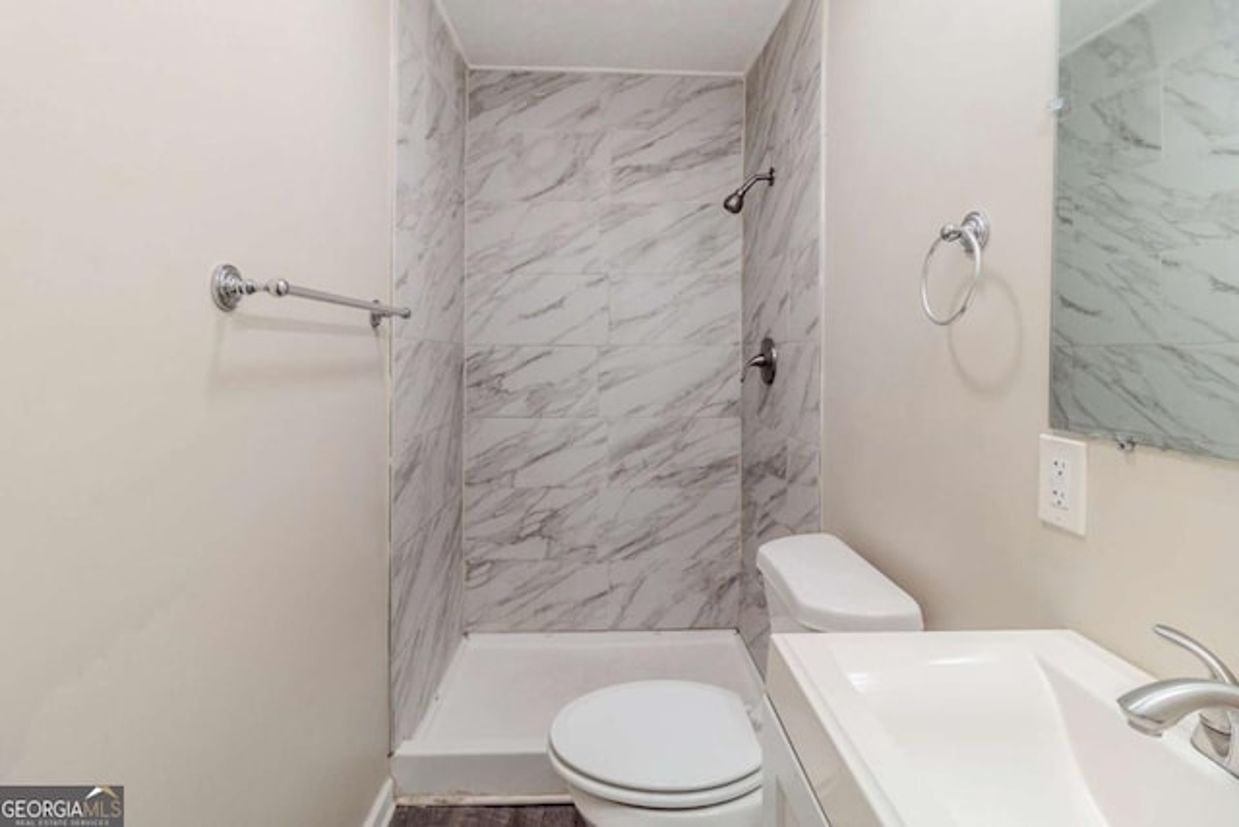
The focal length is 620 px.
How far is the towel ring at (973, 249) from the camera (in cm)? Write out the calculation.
Endpoints: (971, 210), (943, 326)
True size ≈ 19.4 cm
Size in pixels = √((971 − 943)² + (326 − 210)²) = 119 px
Distance from the camera = focal length × true size / size in pixels = 620 × 19.4 / 119 = 101.1 cm
